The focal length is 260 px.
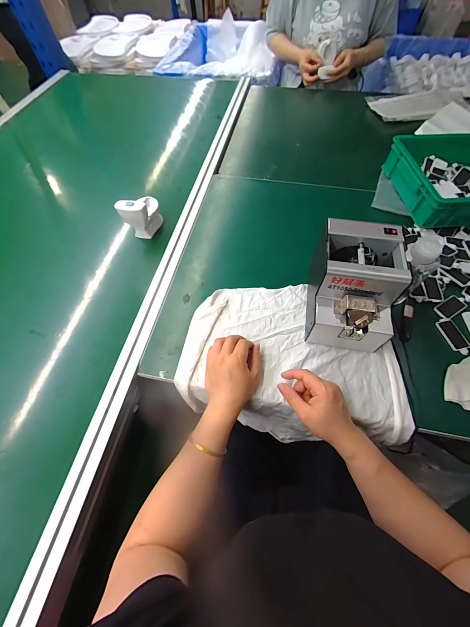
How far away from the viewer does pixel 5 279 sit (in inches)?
51.03

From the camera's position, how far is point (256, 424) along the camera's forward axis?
549mm

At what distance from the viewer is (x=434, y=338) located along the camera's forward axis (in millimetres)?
478

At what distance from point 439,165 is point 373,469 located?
26.63 inches

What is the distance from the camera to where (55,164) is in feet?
5.586

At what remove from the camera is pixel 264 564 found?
0.236 meters

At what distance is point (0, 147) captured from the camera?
3.238ft

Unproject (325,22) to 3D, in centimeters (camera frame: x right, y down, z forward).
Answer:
(31.4, -101.6, 89.5)

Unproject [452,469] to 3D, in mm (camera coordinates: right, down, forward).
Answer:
(607, 436, 716)

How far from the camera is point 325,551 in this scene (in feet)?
0.838

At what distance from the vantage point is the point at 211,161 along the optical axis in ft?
2.498

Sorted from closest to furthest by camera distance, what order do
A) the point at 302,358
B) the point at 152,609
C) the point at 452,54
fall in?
the point at 152,609 → the point at 302,358 → the point at 452,54

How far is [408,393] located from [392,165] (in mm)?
573

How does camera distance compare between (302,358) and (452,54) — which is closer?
(302,358)

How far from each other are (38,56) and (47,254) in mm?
983

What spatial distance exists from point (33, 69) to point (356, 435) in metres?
2.287

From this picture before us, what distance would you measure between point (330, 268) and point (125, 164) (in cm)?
215.5

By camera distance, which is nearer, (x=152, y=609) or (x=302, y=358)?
(x=152, y=609)

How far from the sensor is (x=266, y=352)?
0.478m

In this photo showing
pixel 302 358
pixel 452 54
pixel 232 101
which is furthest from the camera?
pixel 452 54

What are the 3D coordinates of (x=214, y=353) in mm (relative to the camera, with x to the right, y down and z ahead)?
(-34, 67, 436)

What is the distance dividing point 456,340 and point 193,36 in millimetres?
1809

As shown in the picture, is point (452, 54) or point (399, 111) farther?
point (452, 54)
